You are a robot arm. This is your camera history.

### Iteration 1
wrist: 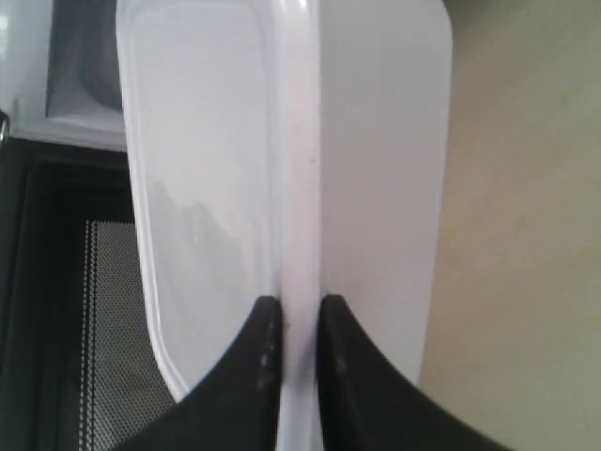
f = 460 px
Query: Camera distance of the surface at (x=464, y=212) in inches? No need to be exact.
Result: Roughly 11 inches

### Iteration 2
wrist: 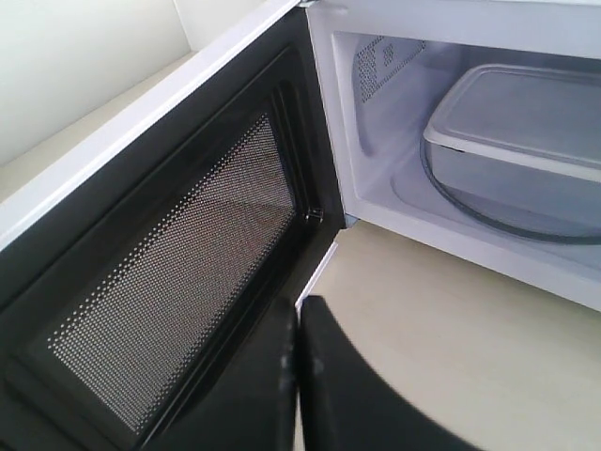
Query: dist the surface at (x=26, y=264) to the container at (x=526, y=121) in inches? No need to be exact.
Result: Roughly 15 inches
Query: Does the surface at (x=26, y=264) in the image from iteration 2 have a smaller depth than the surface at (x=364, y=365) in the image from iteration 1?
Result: No
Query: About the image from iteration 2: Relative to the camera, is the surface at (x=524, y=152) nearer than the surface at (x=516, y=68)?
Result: Yes
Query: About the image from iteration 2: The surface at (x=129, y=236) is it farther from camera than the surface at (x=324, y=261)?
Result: No
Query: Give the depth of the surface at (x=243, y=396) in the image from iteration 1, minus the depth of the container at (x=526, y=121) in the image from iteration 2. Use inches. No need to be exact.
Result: -12 inches
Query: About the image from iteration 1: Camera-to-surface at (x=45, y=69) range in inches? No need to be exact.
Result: Roughly 12 inches
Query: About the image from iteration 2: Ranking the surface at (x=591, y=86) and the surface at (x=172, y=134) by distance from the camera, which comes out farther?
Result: The surface at (x=591, y=86)
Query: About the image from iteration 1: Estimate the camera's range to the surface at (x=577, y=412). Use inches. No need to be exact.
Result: Roughly 9 inches
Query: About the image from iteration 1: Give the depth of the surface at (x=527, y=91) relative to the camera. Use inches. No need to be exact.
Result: Roughly 10 inches
